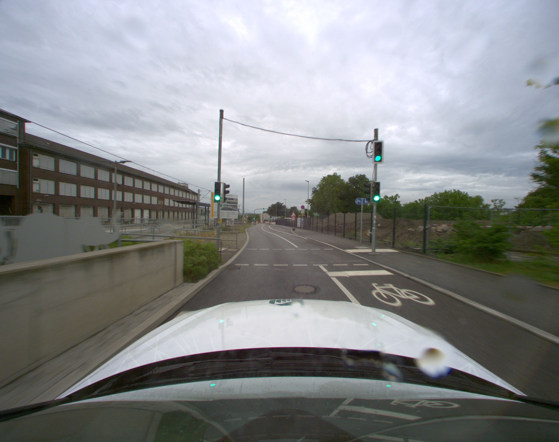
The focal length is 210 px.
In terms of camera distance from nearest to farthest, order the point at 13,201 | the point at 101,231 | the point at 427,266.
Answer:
1. the point at 101,231
2. the point at 427,266
3. the point at 13,201

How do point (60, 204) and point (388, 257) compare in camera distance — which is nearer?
point (388, 257)

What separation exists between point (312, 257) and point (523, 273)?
19.5 ft

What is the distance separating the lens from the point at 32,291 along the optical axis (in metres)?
2.01

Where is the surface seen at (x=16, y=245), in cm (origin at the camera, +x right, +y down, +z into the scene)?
(-595, 56, 467)

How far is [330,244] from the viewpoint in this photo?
1274 cm

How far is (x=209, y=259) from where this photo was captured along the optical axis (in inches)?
240

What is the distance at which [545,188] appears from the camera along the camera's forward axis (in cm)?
919

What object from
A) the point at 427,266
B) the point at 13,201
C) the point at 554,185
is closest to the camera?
the point at 427,266

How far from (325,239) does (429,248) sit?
313 inches

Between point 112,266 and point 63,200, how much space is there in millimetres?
56582

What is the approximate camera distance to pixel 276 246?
12.5 m

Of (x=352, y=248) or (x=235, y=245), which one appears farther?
(x=235, y=245)

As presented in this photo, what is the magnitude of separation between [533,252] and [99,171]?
68060mm

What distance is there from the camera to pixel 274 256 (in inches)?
357

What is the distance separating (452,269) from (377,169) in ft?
16.0

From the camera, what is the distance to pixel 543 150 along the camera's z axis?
31.0 ft

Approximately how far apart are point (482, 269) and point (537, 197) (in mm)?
7838

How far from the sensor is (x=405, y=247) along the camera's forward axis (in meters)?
10.5

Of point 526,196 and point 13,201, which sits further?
point 13,201

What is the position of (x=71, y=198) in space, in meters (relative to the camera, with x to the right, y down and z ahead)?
(-43.46, -4.43, 42.97)

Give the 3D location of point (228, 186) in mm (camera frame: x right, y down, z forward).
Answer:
(-2510, -1492, 9544)

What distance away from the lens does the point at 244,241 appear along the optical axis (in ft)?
50.9
